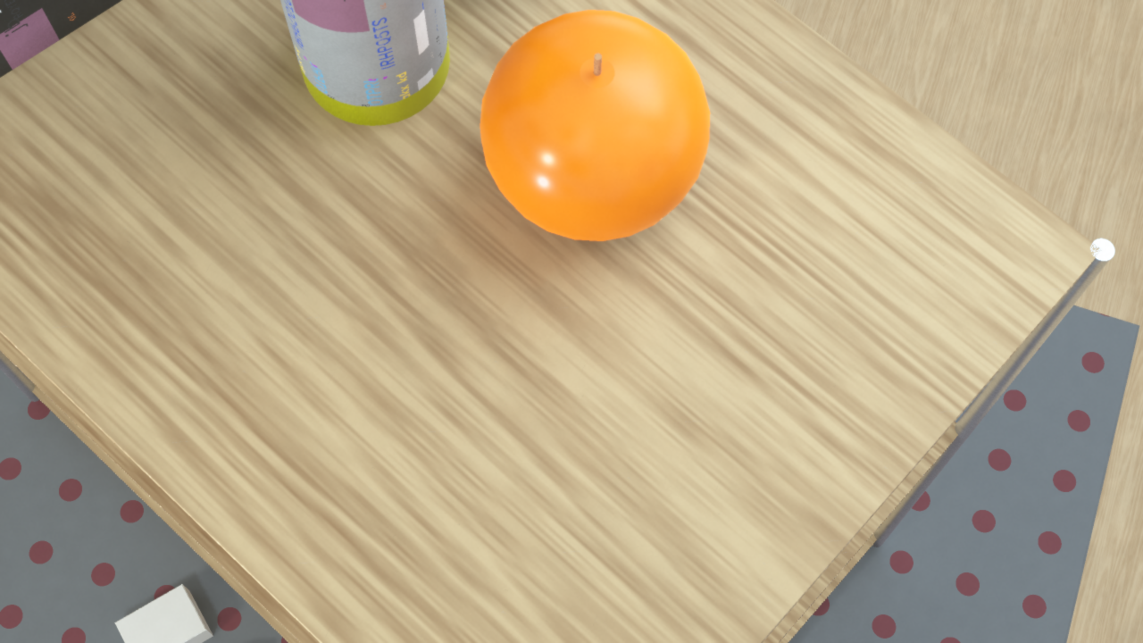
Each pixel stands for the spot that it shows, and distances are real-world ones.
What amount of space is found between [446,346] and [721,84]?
147mm

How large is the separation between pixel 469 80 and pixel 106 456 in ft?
1.64

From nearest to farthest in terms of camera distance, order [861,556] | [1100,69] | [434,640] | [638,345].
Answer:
1. [434,640]
2. [638,345]
3. [861,556]
4. [1100,69]

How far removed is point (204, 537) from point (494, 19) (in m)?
0.30

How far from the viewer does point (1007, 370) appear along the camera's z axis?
70.1 cm

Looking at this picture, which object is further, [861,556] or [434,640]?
[861,556]

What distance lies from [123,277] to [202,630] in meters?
0.43

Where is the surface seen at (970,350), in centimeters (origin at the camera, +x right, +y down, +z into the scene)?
(14.2, 1.0, 57.3)

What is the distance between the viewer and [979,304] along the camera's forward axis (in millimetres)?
580

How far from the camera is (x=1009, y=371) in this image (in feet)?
2.30

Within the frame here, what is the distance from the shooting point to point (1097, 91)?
1911mm

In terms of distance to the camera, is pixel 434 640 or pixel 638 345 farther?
pixel 638 345

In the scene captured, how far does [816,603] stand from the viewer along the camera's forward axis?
97.6 cm

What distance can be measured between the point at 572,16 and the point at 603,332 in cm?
11.2

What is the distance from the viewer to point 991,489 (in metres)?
1.02

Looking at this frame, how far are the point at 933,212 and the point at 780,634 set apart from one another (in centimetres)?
24.8

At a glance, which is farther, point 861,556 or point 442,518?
point 861,556

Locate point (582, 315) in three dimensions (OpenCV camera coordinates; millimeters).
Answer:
(4, -2, 577)

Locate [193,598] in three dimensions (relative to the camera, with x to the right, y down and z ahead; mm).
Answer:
(-232, 170, 986)

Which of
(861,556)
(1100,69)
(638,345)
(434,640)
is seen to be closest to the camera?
(434,640)

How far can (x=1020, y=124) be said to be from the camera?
1894 mm

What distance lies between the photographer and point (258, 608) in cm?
97.2

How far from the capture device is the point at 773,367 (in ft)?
1.87
